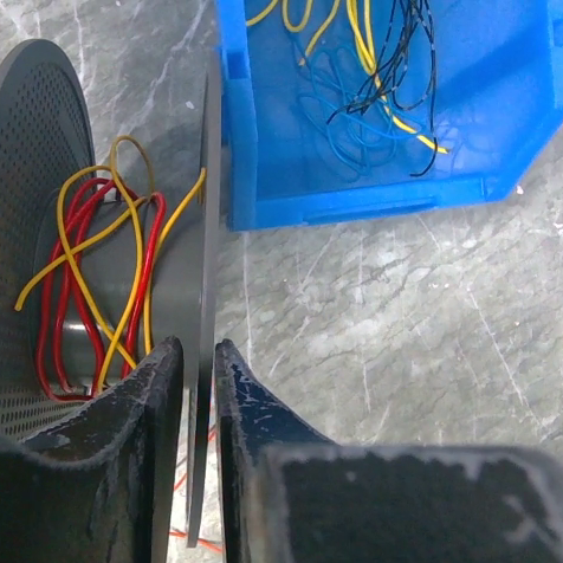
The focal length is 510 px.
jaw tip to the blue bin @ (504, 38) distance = 222 millimeters.
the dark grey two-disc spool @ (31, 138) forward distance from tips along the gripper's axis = 81 millimeters.
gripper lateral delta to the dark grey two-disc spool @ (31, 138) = Left 65 millimeters.
